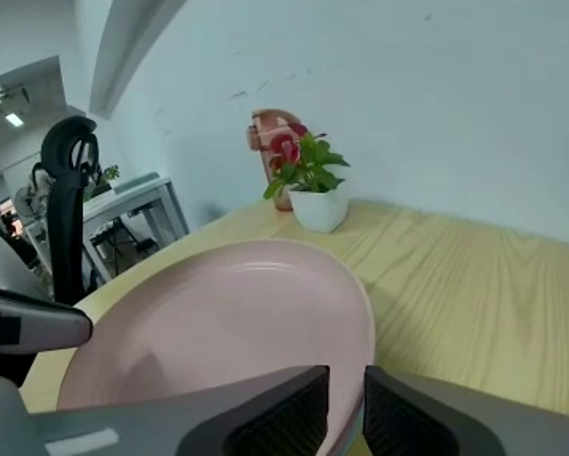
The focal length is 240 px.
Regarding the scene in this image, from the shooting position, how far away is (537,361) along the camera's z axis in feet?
0.329

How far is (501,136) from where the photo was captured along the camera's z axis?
0.720ft

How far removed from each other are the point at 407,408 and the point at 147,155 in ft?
5.519

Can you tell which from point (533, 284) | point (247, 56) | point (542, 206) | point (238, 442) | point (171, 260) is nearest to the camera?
point (238, 442)

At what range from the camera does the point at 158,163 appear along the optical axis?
4.211 feet

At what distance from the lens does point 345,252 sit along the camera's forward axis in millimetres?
296

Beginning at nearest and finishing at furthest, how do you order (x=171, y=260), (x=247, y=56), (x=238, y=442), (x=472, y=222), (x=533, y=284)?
1. (x=238, y=442)
2. (x=533, y=284)
3. (x=472, y=222)
4. (x=171, y=260)
5. (x=247, y=56)

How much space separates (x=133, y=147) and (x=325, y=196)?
1844 millimetres

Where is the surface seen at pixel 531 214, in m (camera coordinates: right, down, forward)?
(0.324, -0.027, 0.216)

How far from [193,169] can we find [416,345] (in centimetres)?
97.7

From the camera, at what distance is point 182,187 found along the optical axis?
113.4 cm

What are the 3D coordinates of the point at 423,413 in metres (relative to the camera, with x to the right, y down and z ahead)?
(0.039, 0.057, 0.052)

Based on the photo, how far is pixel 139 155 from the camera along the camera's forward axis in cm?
156.7

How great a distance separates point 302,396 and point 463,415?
0.055 metres

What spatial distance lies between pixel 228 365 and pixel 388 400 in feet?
0.417

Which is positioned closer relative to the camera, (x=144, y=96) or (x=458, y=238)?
(x=458, y=238)

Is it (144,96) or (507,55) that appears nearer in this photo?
(507,55)

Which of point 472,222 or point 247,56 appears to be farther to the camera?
point 247,56

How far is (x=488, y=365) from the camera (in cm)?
11.8

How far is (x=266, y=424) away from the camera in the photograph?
61 millimetres

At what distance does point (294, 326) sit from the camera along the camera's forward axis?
0.167 m

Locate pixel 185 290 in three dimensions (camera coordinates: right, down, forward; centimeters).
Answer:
(-9.8, 5.9, 23.0)

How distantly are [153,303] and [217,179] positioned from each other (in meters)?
0.662
